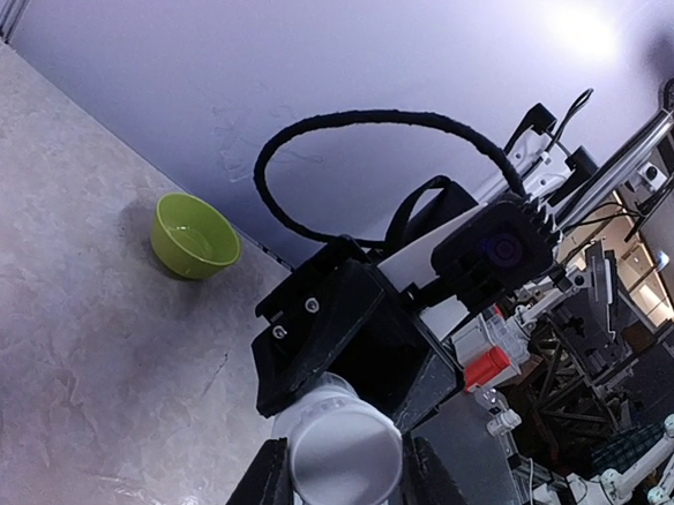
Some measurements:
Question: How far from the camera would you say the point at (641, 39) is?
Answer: The photo places the point at (641, 39) at a depth of 20.6 inches.

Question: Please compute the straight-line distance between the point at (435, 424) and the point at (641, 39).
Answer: Taking depth into account, the point at (435, 424) and the point at (641, 39) are 30.5 inches apart.

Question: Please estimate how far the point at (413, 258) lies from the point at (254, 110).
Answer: The vector from the point at (413, 258) to the point at (254, 110) has a length of 19.4 inches.

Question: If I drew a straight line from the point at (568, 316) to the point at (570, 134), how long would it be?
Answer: As the crow flies, the point at (568, 316) to the point at (570, 134) is 162.6 inches.

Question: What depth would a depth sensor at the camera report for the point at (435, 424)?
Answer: In camera coordinates, the point at (435, 424) has a depth of 23.7 inches.

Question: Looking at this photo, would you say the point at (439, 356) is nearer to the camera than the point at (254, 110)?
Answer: yep

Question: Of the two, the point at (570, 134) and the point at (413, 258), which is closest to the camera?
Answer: Between the point at (570, 134) and the point at (413, 258), the lens is nearest to the point at (413, 258).

